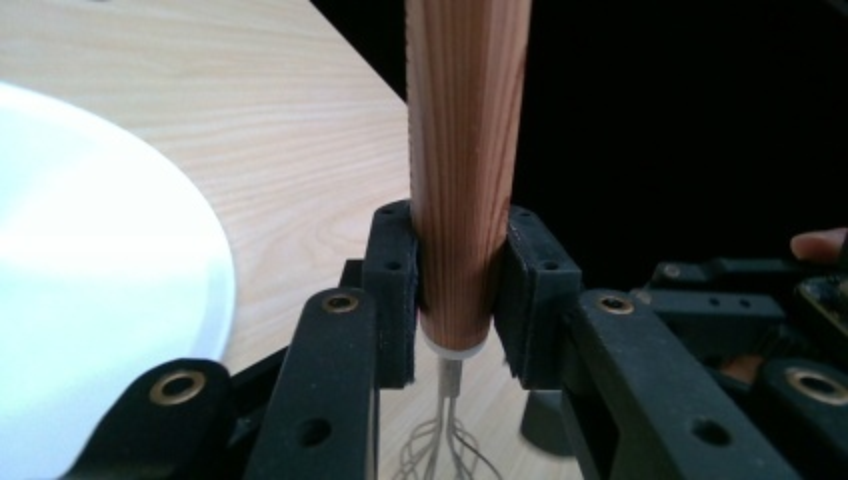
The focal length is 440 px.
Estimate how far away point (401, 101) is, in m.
0.476
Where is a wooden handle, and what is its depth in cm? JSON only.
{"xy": [467, 35], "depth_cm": 6.6}
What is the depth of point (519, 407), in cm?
28.6
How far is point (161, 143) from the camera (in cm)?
25.7
